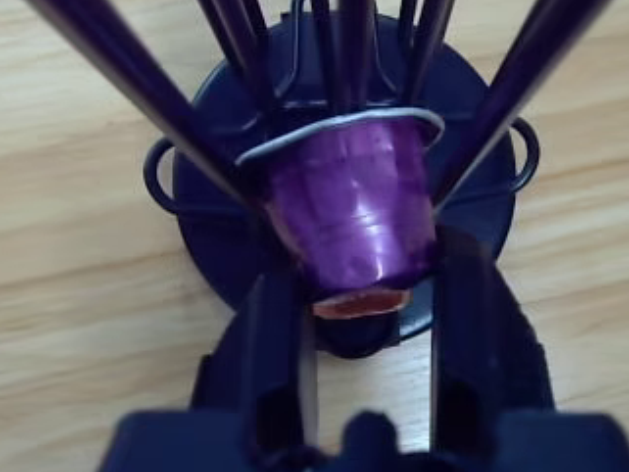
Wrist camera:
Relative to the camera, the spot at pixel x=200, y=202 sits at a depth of 7.5 inches.
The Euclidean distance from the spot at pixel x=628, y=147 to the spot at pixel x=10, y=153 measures 8.1 inches.
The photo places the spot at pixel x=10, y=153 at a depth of 8.1 inches.
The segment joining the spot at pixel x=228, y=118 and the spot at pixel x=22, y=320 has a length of 3.7 inches.
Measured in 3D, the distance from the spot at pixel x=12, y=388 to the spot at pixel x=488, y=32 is 7.8 inches.
